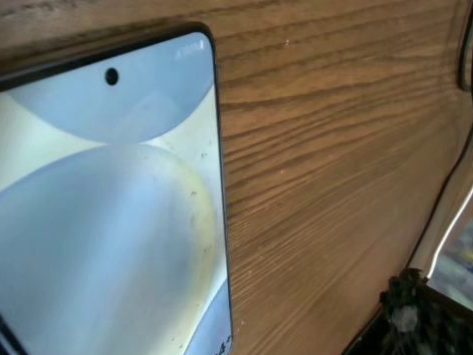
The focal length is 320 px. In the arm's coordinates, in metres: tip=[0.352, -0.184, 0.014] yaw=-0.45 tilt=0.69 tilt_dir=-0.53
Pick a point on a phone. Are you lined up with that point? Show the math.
Phone: pixel (61, 185)
Going straight down, the gripper lands at: (170, 252)
Gap right in the picture ≈ -0.029 m
Gap up in the picture ≈ 0.037 m
Picture right, in the arm's axes = (cos(yaw), sin(yaw)) = (cos(-0.45), sin(-0.45)) = (0.900, -0.435)
Picture up, in the arm's axes = (-sin(yaw), cos(yaw)) = (0.435, 0.900)
Move = gap right · picture right + gap up · picture up = -0.029 · (0.900, -0.435) + 0.037 · (0.435, 0.900) = (-0.010, 0.046) m
Goal = tip + move = (0.352, -0.184) + (-0.010, 0.046) = (0.342, -0.138) m
Length of the move = √((-0.010)² + 0.046²) = 0.047 m
Lined up (within 0.02 m)? 0.047 ≥ 0.02, so no
